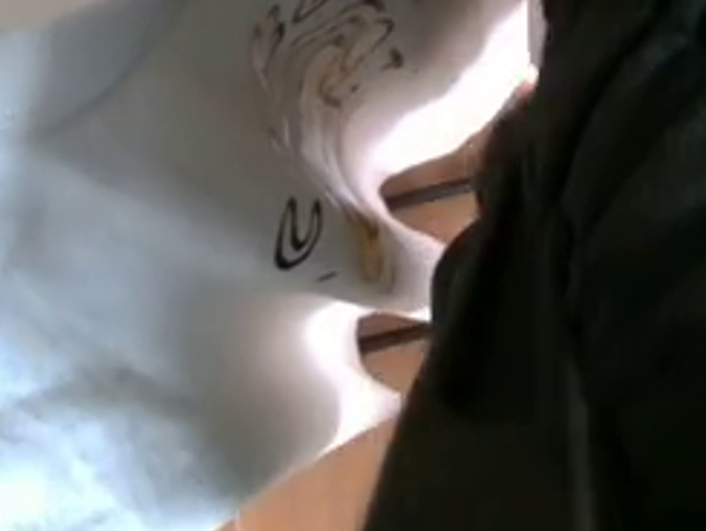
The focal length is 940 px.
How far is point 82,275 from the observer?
254mm

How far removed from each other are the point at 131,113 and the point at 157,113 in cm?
1.4

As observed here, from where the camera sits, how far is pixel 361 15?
44.6 centimetres

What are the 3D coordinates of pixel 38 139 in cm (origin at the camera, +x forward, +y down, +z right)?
(21.4, -2.7, -6.4)

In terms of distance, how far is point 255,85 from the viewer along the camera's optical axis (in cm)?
34.0

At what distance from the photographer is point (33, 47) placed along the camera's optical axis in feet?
0.655

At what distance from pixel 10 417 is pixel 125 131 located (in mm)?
74

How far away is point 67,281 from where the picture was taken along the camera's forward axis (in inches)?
9.85

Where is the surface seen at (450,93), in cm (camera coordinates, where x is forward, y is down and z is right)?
(69.4, -12.8, 7.4)

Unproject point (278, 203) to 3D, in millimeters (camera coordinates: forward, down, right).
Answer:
(339, -22, -24)

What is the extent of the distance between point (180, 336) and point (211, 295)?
0.016 m

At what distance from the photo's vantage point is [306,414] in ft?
1.858

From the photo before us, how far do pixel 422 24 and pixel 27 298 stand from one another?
0.342 meters

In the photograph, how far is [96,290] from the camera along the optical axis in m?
0.265

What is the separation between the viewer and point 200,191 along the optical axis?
289mm

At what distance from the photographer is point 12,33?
0.635ft

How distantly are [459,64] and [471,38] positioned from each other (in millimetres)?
28
